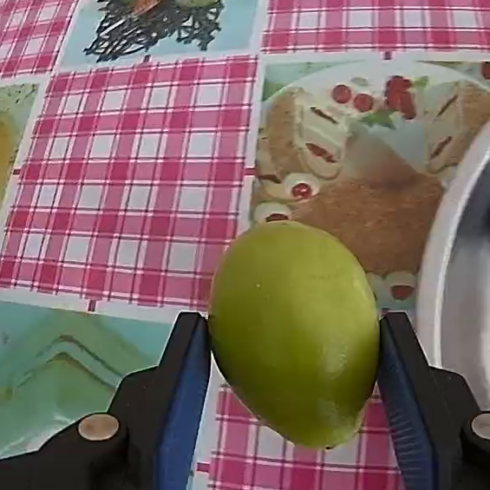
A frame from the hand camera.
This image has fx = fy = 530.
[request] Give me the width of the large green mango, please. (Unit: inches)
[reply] Roughly 1.5 in.
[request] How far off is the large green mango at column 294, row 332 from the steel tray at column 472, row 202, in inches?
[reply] Roughly 3.9 in.
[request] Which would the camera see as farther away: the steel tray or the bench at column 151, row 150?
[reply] The bench.
